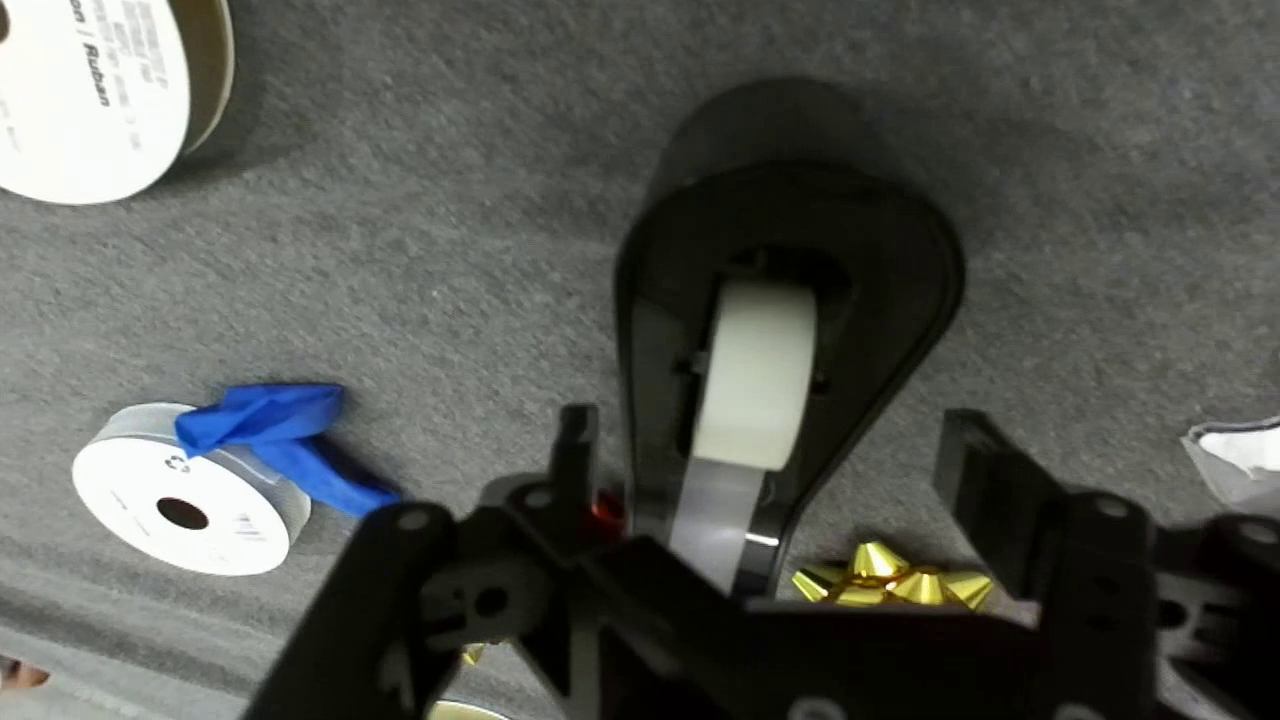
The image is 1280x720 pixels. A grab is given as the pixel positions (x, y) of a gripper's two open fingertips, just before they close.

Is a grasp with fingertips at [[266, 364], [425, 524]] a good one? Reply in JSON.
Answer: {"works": false, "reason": "slips"}

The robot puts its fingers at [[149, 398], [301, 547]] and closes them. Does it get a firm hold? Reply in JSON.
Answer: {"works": true}

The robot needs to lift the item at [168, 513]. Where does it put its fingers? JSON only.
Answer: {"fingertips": [[163, 393], [314, 544]]}

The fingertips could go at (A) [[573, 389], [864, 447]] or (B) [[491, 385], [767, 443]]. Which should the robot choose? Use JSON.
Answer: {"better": "A", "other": "finger_hits_object"}

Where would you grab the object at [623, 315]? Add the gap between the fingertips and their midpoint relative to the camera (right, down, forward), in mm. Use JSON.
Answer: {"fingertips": [[575, 323], [898, 404]], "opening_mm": 83, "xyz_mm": [24, 0, 181]}

